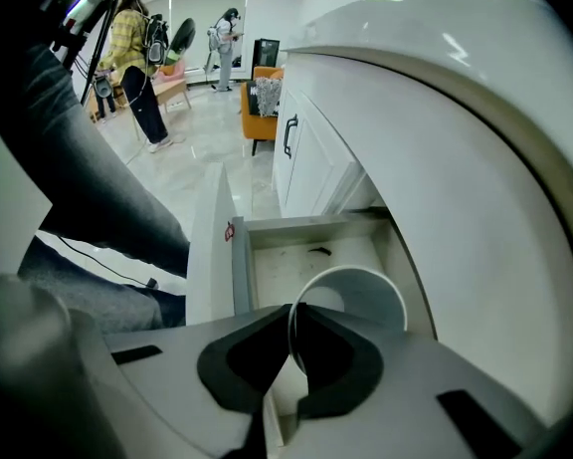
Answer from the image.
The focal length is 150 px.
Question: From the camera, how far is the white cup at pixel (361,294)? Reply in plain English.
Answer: Measured from the camera, the white cup at pixel (361,294) is 4.4in away.

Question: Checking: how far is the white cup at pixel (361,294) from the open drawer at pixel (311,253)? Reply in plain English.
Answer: The 3D distance between the white cup at pixel (361,294) and the open drawer at pixel (311,253) comes to 4.7in.

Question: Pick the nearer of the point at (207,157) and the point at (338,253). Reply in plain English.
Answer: Between the point at (207,157) and the point at (338,253), the one more in the foreground is the point at (338,253).

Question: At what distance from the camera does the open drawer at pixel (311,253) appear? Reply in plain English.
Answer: From the viewpoint of this photo, the open drawer at pixel (311,253) is 8.9in away.

